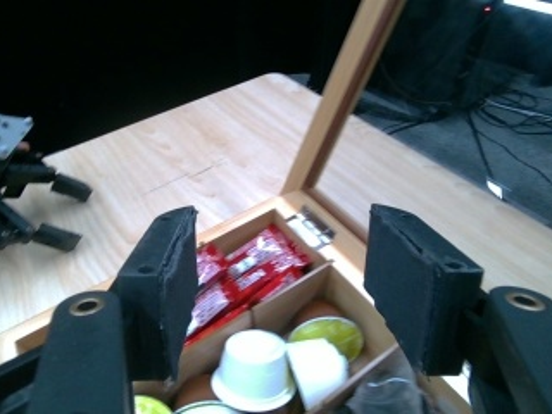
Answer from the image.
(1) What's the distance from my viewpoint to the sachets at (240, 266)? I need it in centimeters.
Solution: 29.4 cm
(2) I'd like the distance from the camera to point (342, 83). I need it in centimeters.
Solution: 27.0 cm
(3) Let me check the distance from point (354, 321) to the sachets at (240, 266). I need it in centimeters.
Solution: 9.4 cm
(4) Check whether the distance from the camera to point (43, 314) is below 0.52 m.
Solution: Yes
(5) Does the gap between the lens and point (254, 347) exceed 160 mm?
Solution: Yes
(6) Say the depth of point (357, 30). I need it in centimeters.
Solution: 25.8 cm
